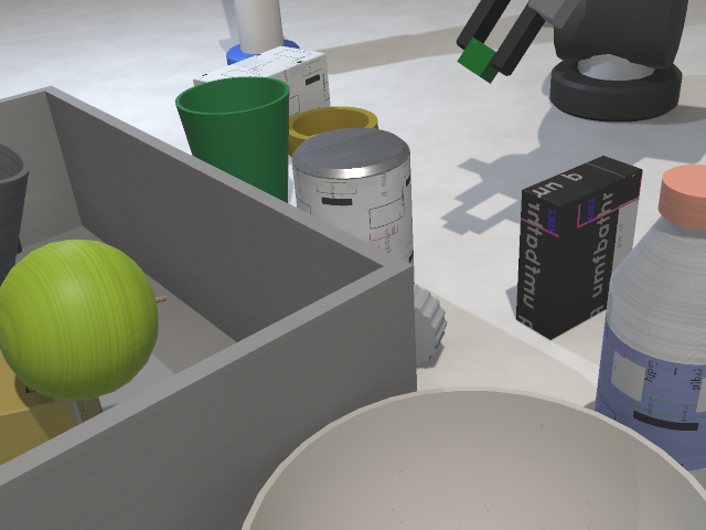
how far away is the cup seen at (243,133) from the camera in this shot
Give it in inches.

about 22.6 inches

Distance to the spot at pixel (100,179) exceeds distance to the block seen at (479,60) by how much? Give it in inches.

about 4.0 inches

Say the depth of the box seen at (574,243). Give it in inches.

about 17.9 inches

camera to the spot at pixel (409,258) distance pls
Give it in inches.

about 20.0 inches

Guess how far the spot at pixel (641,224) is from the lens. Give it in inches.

about 23.6 inches

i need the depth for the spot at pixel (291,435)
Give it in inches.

about 12.8 inches

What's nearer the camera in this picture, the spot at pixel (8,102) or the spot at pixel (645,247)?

the spot at pixel (645,247)

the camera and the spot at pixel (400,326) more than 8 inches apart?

yes

